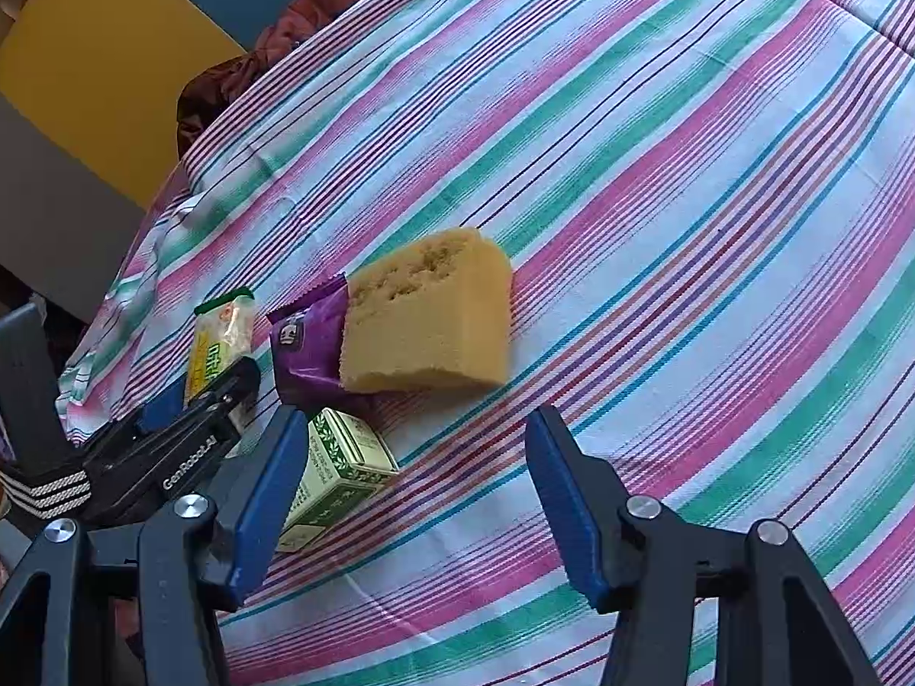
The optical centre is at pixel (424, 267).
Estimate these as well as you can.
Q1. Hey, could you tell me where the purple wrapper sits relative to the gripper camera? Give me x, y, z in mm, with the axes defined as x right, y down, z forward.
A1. (-49, 18, 204)

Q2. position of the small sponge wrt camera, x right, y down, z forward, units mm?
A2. (4, 11, 171)

